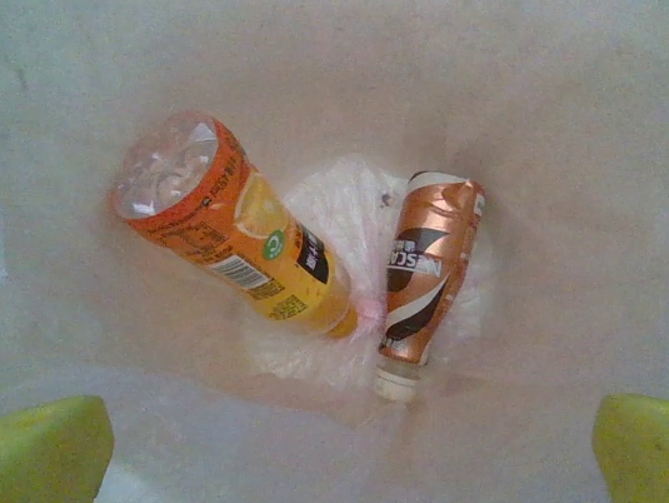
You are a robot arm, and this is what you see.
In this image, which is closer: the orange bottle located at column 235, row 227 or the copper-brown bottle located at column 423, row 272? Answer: the orange bottle
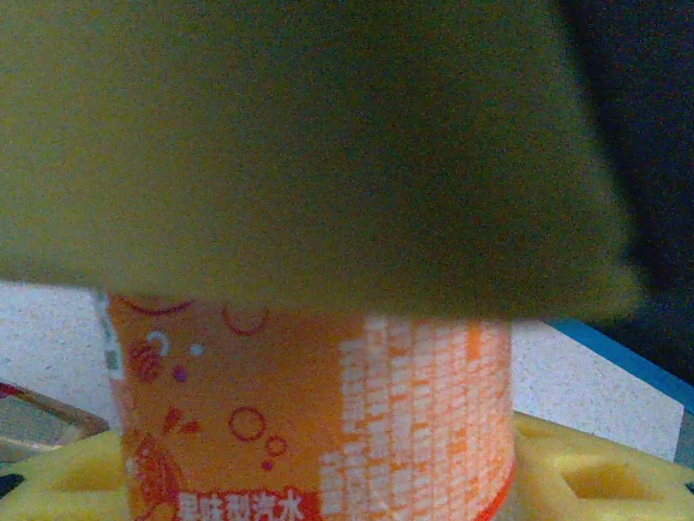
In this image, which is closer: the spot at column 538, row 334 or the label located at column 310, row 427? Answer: the label located at column 310, row 427
